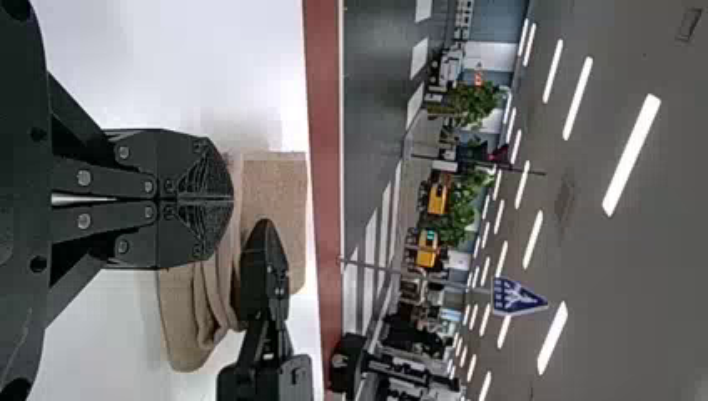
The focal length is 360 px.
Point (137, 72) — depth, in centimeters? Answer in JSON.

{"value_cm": 25}

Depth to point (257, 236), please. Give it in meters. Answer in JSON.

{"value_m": 0.34}

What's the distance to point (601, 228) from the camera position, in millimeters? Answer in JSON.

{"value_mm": 4055}

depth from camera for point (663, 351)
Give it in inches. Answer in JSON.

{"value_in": 105}

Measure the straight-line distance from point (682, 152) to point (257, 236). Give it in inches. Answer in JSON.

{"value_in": 144}

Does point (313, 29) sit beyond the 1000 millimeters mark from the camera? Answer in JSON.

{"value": true}

